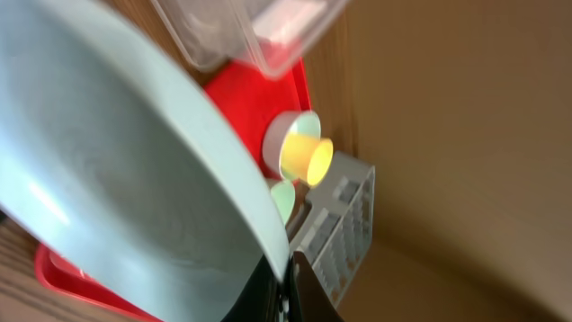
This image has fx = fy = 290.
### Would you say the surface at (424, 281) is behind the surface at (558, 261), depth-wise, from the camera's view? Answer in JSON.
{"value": true}

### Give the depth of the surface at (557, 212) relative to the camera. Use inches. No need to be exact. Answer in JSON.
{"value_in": 25}

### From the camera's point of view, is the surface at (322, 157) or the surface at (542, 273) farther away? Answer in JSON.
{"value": "surface at (542, 273)"}

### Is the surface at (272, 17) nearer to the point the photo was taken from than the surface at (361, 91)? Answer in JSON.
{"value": true}

